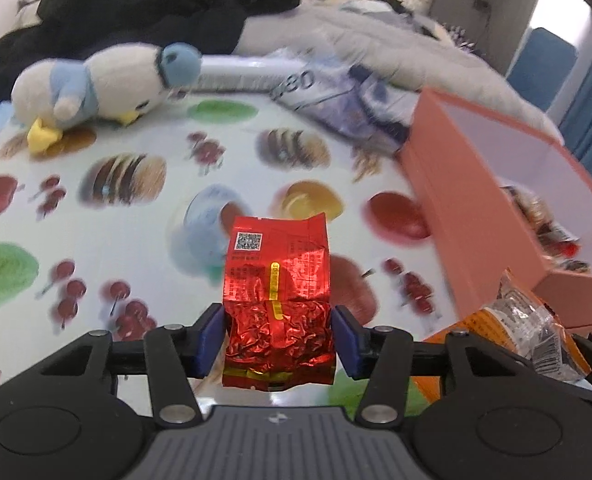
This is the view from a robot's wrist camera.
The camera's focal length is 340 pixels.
Which one is more in the foreground, pixel (397,352) or the red foil packet? pixel (397,352)
Compare the depth of the fruit-print cloth at (65,229) and pixel (253,309). Which is farther? the fruit-print cloth at (65,229)
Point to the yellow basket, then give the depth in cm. I don't see the yellow basket anywhere in the frame.
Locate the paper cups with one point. No paper cups in view, so I can't say.
